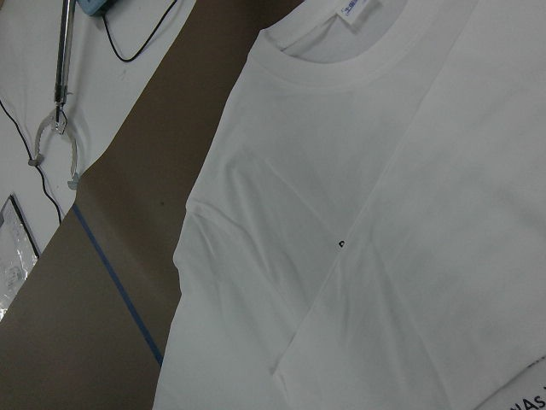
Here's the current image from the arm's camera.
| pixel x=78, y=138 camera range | 69 centimeters |
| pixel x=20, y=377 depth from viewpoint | 59 centimeters |
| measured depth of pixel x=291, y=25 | 35 centimeters |
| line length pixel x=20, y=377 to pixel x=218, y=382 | 39 centimeters |
